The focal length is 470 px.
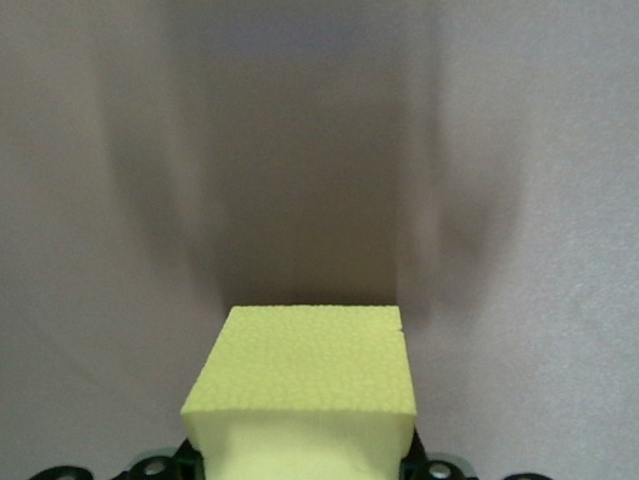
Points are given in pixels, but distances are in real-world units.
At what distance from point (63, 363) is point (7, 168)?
0.097 meters

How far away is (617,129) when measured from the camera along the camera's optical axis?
13.2 cm

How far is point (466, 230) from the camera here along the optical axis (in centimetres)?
15.4

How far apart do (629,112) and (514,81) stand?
0.108ft

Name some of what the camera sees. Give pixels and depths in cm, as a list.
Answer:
- yellow cube (302,392): 12.1 cm

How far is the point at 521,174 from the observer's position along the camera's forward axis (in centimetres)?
14.4

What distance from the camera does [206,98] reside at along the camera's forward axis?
0.553 ft

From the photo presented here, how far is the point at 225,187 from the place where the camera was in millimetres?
177

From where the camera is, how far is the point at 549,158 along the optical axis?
5.50 inches

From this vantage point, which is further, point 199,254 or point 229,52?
point 199,254

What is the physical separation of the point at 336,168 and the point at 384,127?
2.1 cm

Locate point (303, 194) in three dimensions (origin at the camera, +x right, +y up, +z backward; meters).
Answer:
(-0.005, 0.016, -0.168)

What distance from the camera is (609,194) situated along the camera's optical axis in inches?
5.41

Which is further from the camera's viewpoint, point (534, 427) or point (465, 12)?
point (534, 427)

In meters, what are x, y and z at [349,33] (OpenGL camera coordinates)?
(0.009, 0.063, -0.147)

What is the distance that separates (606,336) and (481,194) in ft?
0.209

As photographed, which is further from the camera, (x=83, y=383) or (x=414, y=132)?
(x=83, y=383)

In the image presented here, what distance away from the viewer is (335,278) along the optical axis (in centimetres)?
17.4
